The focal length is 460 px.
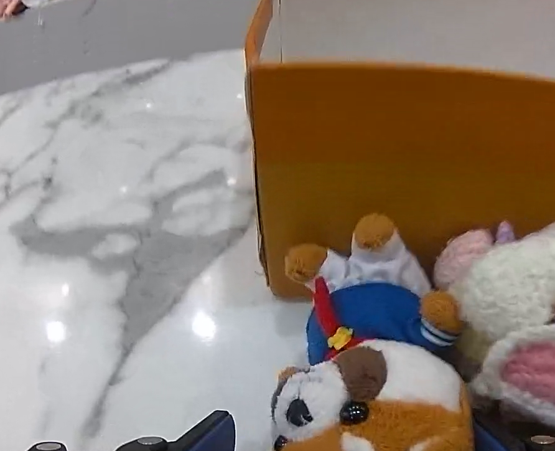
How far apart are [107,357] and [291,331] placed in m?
0.08

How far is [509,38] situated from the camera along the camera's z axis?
1.000ft

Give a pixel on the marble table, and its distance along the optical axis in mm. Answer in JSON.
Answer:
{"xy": [34, 240], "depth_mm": 236}

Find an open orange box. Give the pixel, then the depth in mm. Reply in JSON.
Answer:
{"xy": [470, 154], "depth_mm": 138}

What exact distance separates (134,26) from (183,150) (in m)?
1.16

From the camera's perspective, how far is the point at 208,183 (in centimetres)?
25.7

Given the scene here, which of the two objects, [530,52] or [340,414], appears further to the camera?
[530,52]

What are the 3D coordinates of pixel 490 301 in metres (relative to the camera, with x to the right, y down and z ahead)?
(0.059, 0.020, 0.118)

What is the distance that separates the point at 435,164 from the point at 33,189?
25.1 centimetres

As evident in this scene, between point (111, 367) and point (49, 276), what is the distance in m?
0.07

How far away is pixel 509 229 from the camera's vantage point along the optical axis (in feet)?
0.51

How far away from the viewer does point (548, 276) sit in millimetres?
113

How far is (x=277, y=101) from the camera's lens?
0.13 m

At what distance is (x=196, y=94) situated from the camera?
348 mm

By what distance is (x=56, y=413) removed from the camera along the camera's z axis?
15.9 cm

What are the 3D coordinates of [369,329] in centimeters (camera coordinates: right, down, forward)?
(2.7, 3.1, 13.2)

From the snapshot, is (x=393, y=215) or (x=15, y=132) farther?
(x=15, y=132)

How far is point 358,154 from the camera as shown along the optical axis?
142 millimetres

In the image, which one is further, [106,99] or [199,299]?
[106,99]
